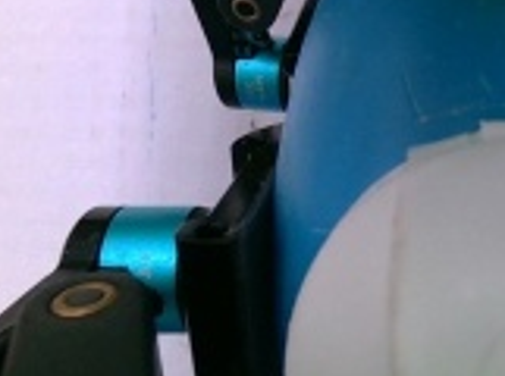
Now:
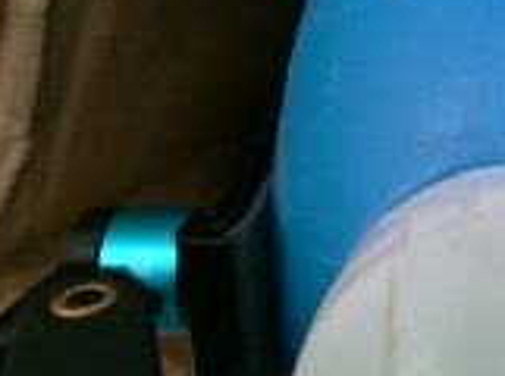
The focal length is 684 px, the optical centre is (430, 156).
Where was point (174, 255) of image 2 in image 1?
on the gripper
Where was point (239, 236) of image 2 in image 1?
on the gripper
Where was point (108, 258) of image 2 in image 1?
on the gripper
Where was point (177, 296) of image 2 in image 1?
on the gripper
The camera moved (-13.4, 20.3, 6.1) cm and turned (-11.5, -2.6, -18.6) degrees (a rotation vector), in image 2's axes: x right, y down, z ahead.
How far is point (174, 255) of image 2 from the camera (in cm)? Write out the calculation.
Match in image 1: it moves with the camera, so can't triangulate
Depth ≈ 8.3 cm
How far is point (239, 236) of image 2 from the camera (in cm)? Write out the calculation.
Match in image 1: it moves with the camera, so can't triangulate
Depth ≈ 8.1 cm
